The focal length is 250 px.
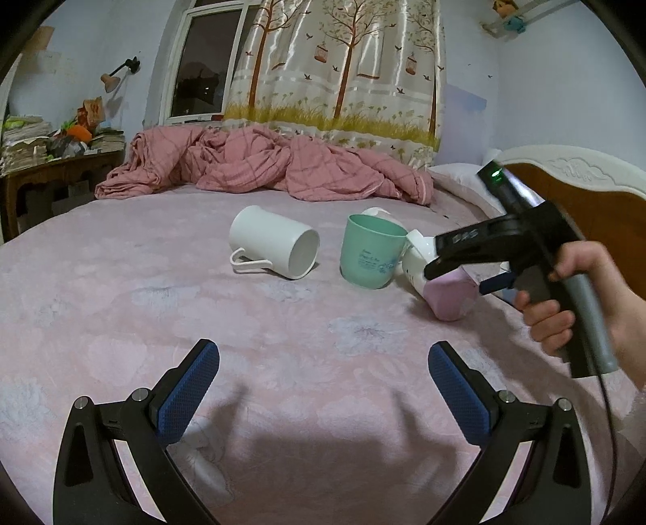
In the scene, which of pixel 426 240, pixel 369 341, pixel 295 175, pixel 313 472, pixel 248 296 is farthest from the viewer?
pixel 295 175

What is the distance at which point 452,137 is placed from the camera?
118.5cm

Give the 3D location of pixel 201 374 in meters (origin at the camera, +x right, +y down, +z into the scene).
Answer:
(-0.049, 0.042, 0.086)

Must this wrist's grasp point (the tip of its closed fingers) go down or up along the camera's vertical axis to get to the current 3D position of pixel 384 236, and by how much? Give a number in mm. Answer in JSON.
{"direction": "up", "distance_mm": 77}

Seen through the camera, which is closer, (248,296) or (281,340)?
(281,340)

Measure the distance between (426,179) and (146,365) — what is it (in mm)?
1267

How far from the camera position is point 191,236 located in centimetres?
42.1

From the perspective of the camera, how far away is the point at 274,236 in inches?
12.19

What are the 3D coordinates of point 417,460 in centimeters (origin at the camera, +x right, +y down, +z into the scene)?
(5.9, 11.6, 11.0)

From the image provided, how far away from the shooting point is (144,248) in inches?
13.45

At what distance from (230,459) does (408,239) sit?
0.980 feet

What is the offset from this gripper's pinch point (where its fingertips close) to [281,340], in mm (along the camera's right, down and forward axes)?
(-36, 28, 82)

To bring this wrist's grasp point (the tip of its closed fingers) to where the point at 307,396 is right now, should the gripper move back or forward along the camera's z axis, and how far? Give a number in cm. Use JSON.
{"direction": "forward", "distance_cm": 2.7}

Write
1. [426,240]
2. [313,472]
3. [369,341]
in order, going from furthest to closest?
[426,240] > [369,341] > [313,472]

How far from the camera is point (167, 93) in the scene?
1100mm

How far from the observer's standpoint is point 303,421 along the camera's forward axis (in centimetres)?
13.6

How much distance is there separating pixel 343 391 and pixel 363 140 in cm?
128.0

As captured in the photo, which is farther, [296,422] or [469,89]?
[469,89]

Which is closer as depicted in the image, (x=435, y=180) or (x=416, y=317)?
(x=416, y=317)

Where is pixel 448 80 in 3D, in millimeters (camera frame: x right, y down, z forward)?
(761, -1139, 1017)

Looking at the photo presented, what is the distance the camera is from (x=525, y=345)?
22.0 cm

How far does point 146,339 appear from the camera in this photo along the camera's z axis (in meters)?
0.172

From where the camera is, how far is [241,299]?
0.261 m

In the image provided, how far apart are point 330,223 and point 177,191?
0.661m

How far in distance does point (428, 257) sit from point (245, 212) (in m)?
0.255

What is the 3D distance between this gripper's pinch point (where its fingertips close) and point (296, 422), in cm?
6.3

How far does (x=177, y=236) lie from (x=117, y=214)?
12.70 inches
